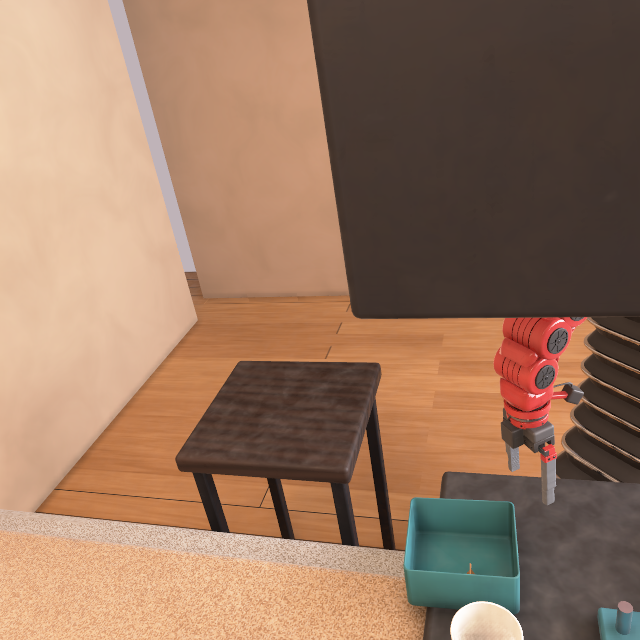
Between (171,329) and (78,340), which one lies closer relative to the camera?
(78,340)

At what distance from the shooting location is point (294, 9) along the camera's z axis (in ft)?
10.027

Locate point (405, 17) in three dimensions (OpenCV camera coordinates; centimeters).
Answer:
(7.3, -25.7, 51.3)

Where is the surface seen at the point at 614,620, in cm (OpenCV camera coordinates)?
(44.5, 45.5, 91.4)

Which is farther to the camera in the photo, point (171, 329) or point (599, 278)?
point (171, 329)

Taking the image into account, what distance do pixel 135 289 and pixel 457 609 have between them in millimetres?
2568

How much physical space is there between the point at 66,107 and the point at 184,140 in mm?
943

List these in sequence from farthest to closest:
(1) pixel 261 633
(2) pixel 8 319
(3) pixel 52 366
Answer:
(3) pixel 52 366
(2) pixel 8 319
(1) pixel 261 633

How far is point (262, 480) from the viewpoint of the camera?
96.24 inches

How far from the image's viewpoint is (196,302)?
4.059 m

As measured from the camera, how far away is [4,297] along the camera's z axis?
2344mm

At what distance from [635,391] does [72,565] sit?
1.375 m

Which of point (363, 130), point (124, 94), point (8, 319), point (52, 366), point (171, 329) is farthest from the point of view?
point (171, 329)

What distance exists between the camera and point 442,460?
238.8 centimetres

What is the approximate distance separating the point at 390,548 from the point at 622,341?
99.7 cm

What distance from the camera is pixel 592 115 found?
514 millimetres

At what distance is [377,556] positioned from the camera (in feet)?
4.128

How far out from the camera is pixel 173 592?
45.18 inches

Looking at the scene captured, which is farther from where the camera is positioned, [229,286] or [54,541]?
[229,286]

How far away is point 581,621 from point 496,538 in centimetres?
19.4

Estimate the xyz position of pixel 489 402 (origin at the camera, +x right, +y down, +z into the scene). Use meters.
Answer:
(0.746, 0.363, 2.660)

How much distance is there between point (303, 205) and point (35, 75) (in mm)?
1557

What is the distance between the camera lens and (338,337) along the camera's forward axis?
11.025 feet
